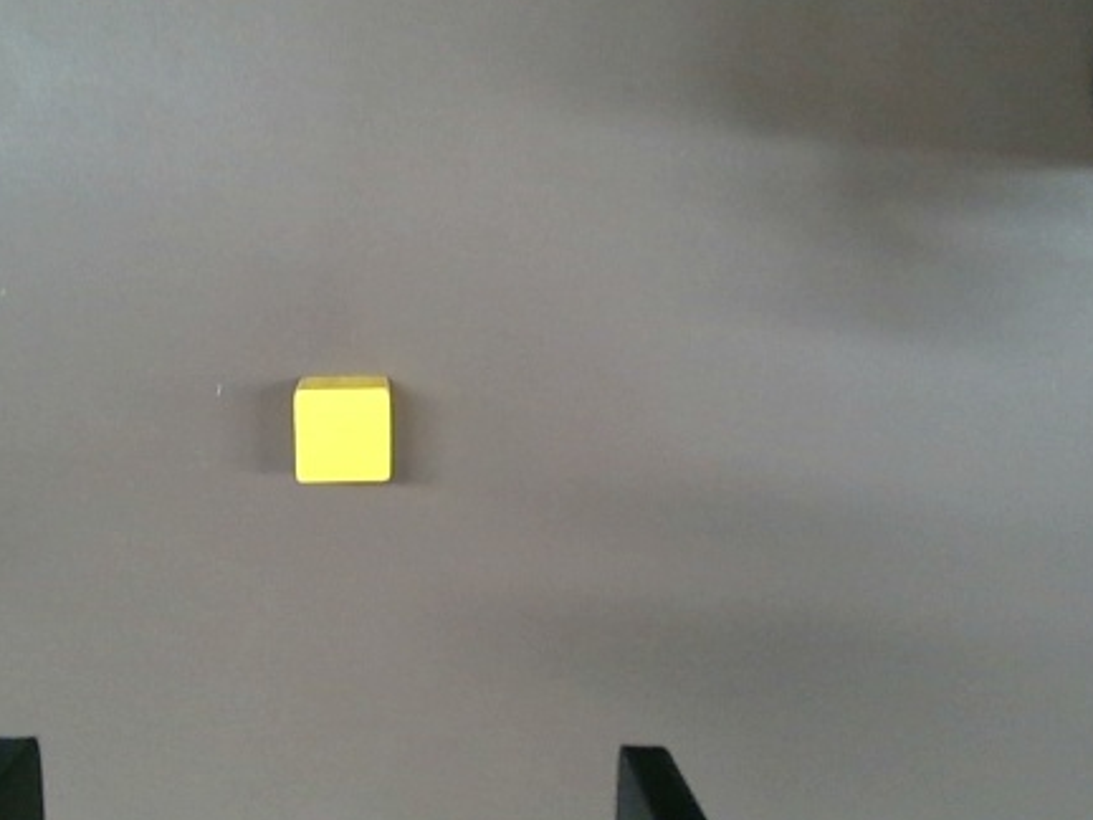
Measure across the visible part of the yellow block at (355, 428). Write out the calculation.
Real span: about 4.9 cm
Edges: (294, 428), (390, 428)
Span in pixels = 390 - 294 = 96 px
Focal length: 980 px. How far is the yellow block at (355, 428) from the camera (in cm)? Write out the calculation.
Depth = focal length * real span / span in pixels = 980 * 4.9 / 96 = 50.0 cm
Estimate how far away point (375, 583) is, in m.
0.576
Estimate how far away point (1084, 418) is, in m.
0.560
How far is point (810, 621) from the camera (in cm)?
58.1
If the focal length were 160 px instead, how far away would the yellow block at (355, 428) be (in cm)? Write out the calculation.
Depth = focal length * real span / span in pixels = 160 * 4.9 / 96 = 8.2 cm
